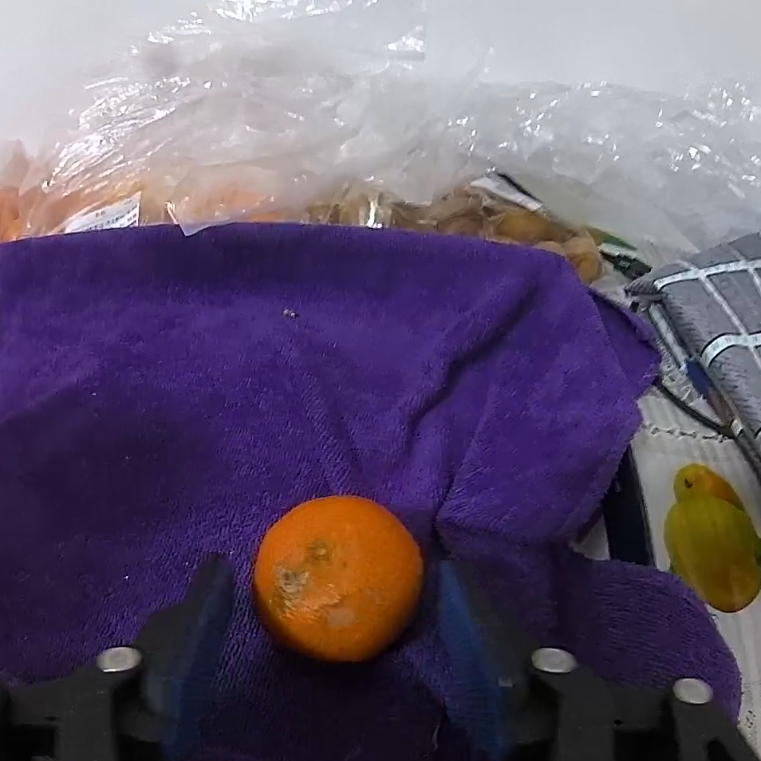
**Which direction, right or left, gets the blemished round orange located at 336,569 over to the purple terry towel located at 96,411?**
left

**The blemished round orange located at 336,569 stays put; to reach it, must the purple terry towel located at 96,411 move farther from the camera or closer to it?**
closer

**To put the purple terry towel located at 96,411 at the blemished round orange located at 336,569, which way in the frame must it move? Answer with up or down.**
down

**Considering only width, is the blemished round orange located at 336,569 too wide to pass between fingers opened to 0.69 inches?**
yes

